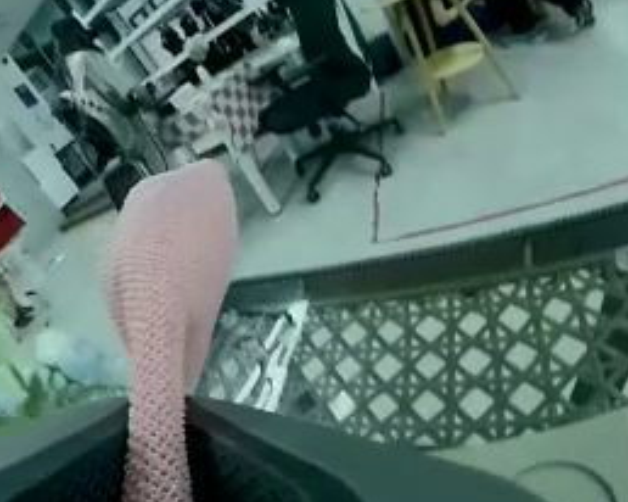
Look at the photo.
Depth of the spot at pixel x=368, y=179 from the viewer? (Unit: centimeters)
191.2 cm.
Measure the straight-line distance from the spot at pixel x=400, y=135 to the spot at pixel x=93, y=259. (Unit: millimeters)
2724 mm.
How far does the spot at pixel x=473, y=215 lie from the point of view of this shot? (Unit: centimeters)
141.8 cm.
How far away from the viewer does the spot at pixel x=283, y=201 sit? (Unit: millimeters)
2158 mm.
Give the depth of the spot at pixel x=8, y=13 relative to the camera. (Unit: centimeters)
266.6 cm.
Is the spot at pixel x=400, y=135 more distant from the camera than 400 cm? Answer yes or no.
No.
